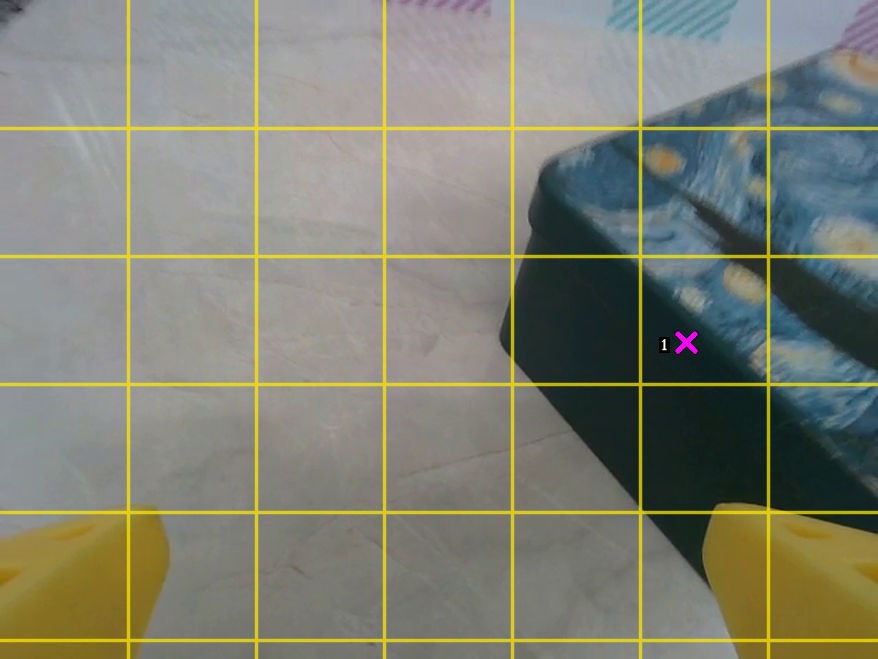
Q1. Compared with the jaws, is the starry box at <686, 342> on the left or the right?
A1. Right, I think.

